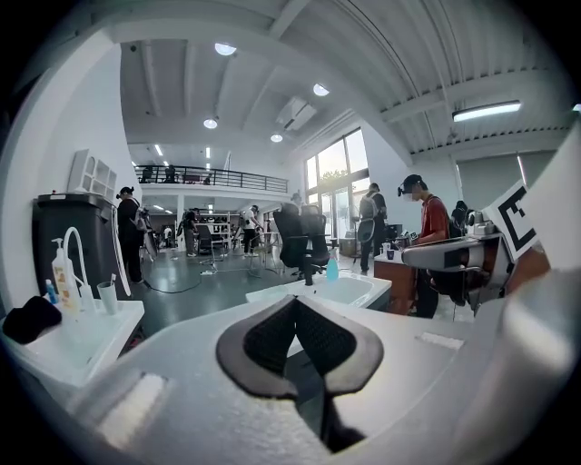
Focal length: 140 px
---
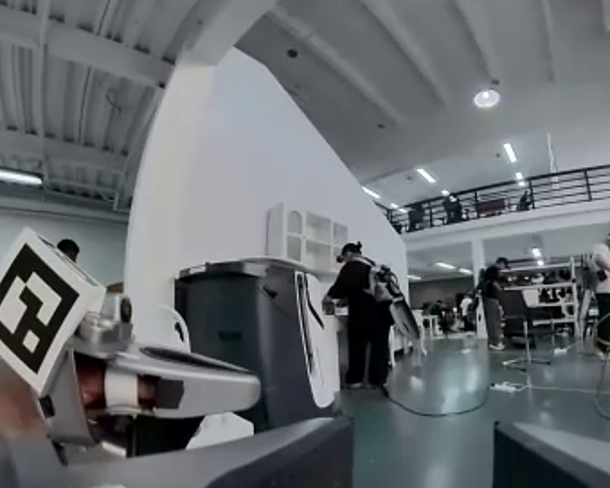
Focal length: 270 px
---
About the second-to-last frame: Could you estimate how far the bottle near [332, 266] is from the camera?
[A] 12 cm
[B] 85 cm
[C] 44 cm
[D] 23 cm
B
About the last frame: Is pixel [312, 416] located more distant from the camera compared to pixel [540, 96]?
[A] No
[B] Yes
A
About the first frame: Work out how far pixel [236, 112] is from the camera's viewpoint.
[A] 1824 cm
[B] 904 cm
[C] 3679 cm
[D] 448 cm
D
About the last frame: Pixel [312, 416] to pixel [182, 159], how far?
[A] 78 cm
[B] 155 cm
B
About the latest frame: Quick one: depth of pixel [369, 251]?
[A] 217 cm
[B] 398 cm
B
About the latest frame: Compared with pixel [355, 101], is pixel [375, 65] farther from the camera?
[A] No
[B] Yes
A
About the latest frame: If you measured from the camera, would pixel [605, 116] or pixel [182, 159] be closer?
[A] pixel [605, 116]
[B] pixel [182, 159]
B
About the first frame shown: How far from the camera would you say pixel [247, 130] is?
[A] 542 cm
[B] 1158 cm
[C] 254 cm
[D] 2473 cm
A
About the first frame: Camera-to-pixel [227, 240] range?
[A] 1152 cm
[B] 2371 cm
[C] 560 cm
C
